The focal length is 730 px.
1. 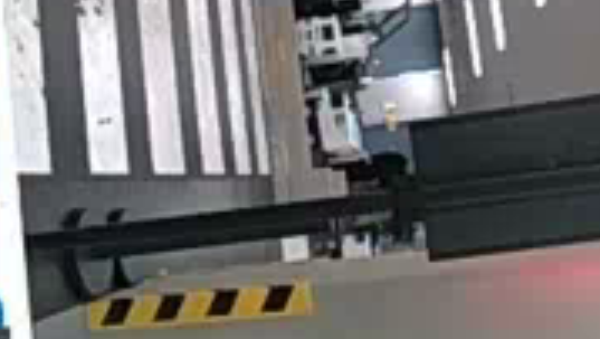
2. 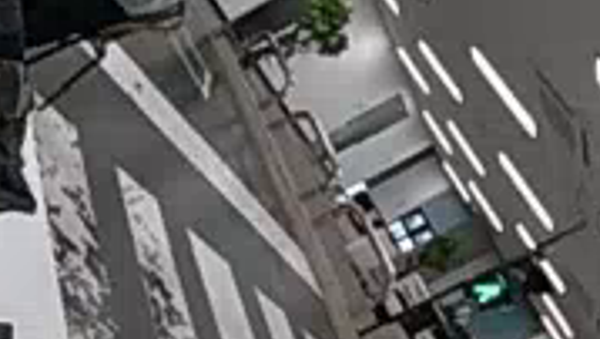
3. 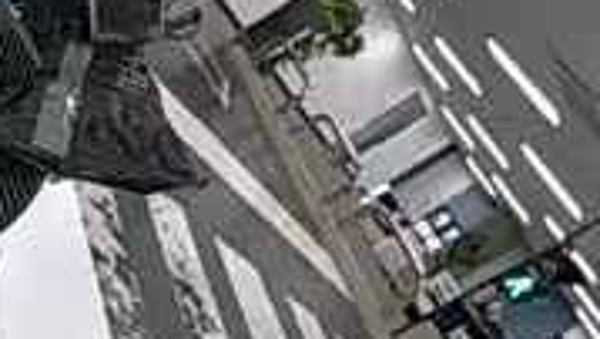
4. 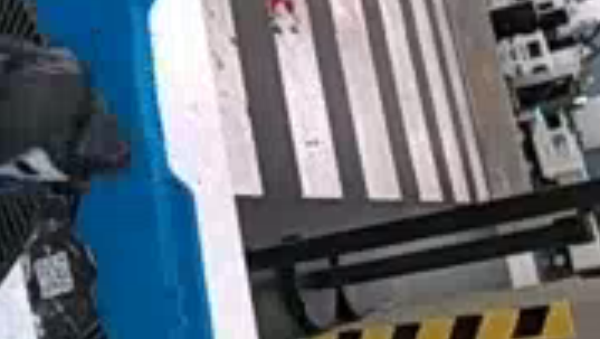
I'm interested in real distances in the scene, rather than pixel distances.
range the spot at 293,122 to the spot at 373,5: 1.6 m.
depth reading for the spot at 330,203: 2.8 m.
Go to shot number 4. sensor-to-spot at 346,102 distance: 3.2 m.
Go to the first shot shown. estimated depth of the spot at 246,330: 2.5 m.
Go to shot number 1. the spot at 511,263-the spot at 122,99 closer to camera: The spot at 511,263.
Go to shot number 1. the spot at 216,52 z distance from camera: 5.0 m.
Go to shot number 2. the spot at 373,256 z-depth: 7.8 m.
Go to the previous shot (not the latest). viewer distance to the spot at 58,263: 0.6 m.
